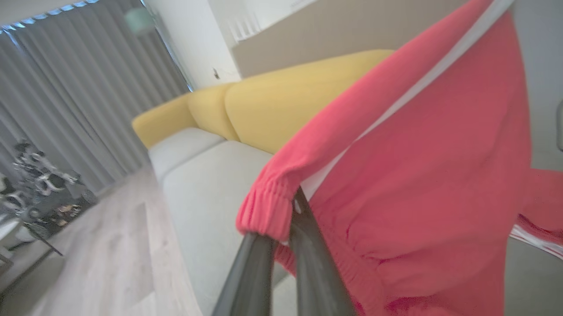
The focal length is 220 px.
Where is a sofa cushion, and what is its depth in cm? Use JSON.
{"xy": [186, 148], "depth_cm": 166.3}
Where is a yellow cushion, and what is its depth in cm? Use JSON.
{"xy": [274, 100], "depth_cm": 90.3}
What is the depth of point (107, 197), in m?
2.54
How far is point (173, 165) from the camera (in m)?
1.46
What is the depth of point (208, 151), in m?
1.43
